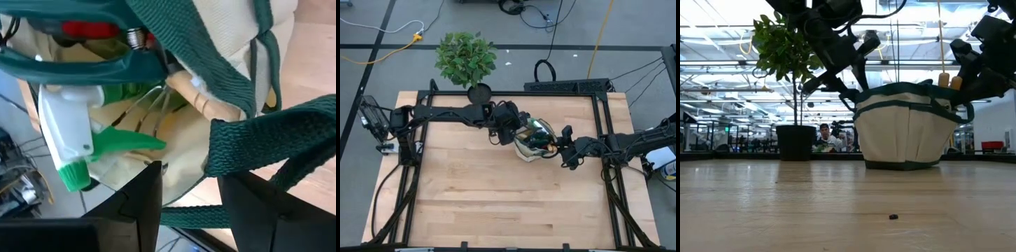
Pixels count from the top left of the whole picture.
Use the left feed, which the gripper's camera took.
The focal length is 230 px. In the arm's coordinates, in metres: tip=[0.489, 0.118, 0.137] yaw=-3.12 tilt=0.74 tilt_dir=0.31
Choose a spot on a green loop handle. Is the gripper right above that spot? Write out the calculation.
Green loop handle: at (285, 133)
Going straight down, the gripper lands at: (280, 90)
Error right in the image ≈ 0.035 m
Error up in the image ≈ 0.029 m, ignoring height (the point only appears below the landing spot because of the viewpoint)
Image right, in the arm's axes = (cos(yaw), sin(yaw)) = (cos(-3.12), sin(-3.12)) = (-1.000, -0.022)
Image up, in the arm's axes = (-sin(yaw), cos(yaw)) = (0.022, -1.000)
Move = error right * image right + error up * image up = 0.035 * (-1.000, -0.022) + 0.029 * (0.022, -1.000) = (-0.034, -0.030) m
Goal = tip + move = (0.489, 0.118) + (-0.034, -0.030) = (0.455, 0.088) m
Length of the move = sqrt((-0.034)^2 + (-0.030)^2) = 0.045 m
Lined up (within 0.02 m)? 0.045 >= 0.02, so no
